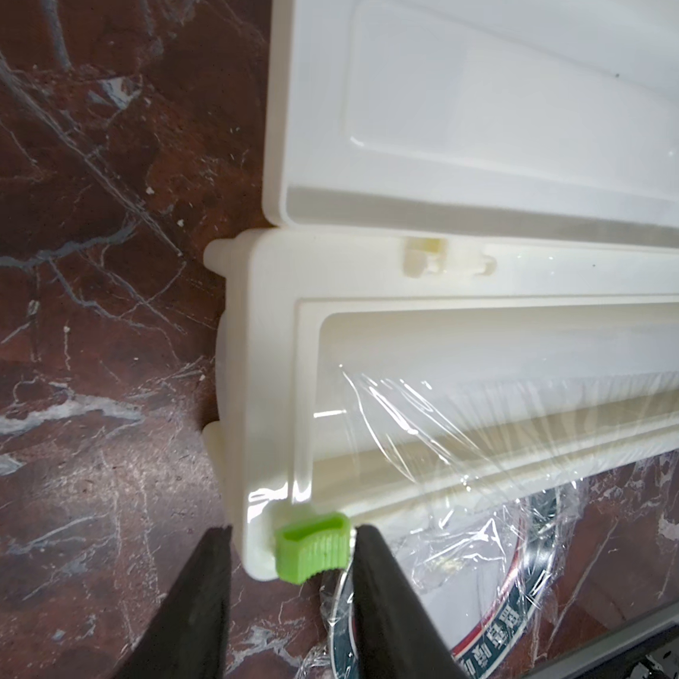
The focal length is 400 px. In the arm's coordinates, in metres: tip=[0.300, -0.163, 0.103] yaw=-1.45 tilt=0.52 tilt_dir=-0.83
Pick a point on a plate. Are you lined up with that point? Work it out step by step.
Plate: at (524, 622)
Where the gripper would land: (269, 513)
Error right in the image ≈ 0.223 m
Error up in the image ≈ -0.187 m
Image right, in the arm's axes = (cos(yaw), sin(yaw)) = (cos(-1.45), sin(-1.45)) = (0.121, -0.993)
Image up, in the arm's axes = (-sin(yaw), cos(yaw)) = (0.993, 0.121)
Move = error right · image right + error up · image up = 0.223 · (0.121, -0.993) + (-0.187) · (0.993, 0.121) = (-0.159, -0.244) m
Target = tip + move = (0.300, -0.163) + (-0.159, -0.244) = (0.141, -0.407) m
Distance to move = √((-0.159)² + (-0.244)²) = 0.291 m
Lined up (within 0.02 m)? 0.291 ≥ 0.02, so no
